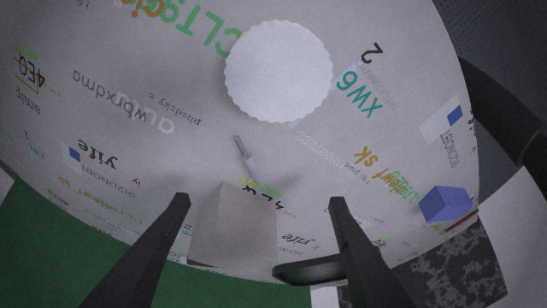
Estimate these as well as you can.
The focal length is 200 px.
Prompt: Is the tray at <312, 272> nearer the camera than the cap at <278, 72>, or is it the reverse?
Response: The cap

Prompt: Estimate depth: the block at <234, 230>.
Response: Around 14.3 cm

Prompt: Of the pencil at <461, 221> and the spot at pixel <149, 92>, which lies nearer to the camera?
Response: The spot at pixel <149, 92>

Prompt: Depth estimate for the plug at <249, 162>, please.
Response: Around 13.9 cm

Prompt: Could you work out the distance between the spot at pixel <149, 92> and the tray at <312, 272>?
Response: Around 44.0 cm

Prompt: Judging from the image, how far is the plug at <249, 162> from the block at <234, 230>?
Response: Around 5.3 cm

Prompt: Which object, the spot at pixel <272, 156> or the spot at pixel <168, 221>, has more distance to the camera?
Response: The spot at pixel <272, 156>

